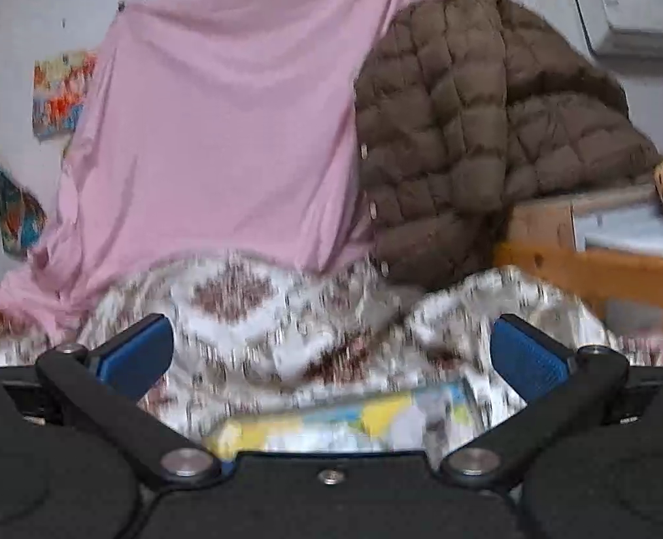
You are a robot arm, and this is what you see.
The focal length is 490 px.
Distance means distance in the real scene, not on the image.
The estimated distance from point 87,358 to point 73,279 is 117.6 cm.
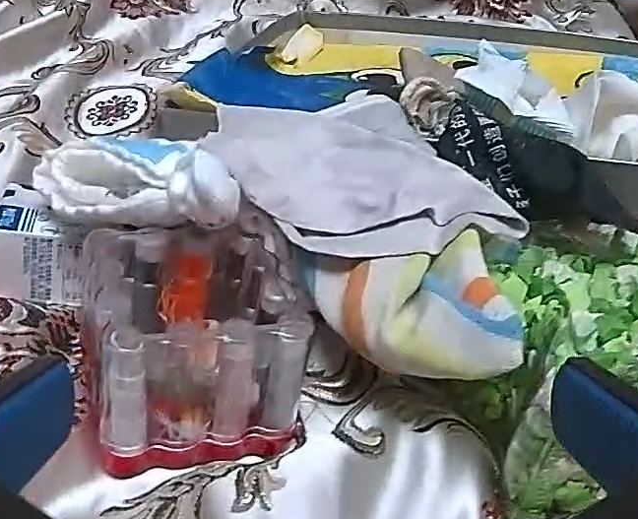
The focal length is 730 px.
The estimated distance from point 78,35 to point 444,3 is 38.7 cm.
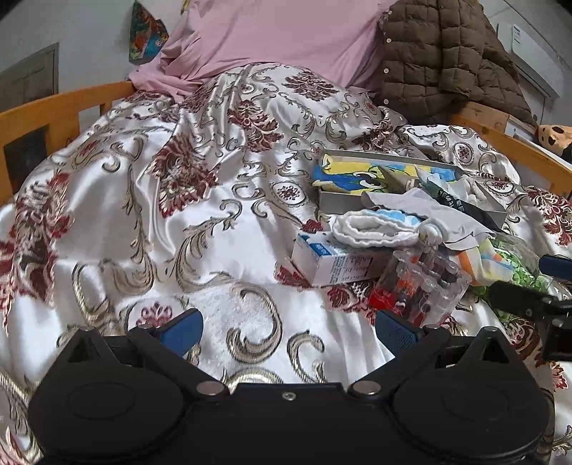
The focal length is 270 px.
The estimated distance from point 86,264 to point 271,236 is 20.7 cm.
